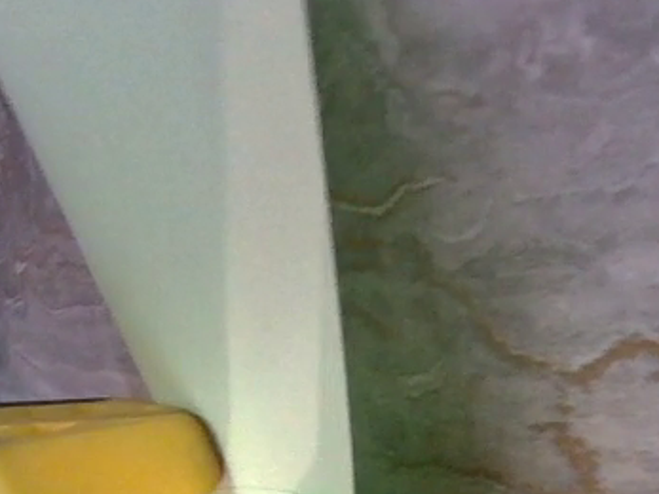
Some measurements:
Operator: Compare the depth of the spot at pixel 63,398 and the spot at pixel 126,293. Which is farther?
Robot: The spot at pixel 63,398
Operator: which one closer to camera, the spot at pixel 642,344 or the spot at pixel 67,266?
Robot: The spot at pixel 642,344
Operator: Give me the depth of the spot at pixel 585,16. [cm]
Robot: 6.3 cm
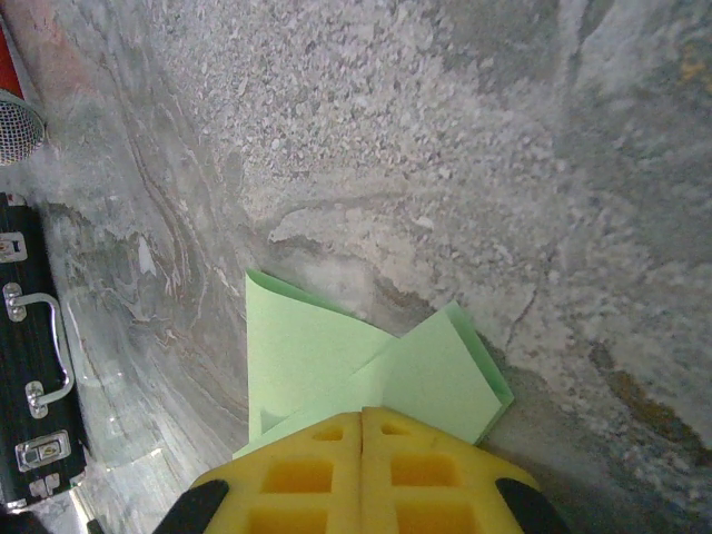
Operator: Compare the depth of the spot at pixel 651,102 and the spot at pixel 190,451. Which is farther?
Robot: The spot at pixel 190,451
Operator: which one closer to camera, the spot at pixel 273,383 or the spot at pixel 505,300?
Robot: The spot at pixel 505,300
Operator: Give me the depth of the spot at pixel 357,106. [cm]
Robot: 8.3 cm
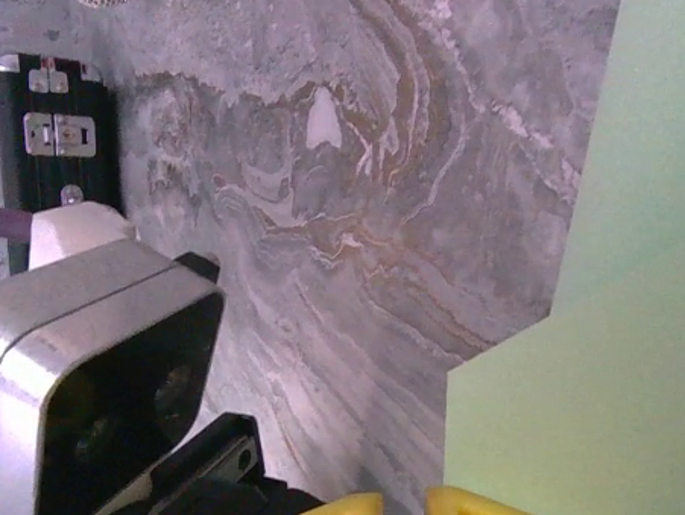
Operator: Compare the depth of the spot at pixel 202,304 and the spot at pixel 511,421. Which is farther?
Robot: The spot at pixel 202,304
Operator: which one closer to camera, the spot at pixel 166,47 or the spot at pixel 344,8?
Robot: The spot at pixel 344,8
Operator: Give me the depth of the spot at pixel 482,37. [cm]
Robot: 11.8 cm
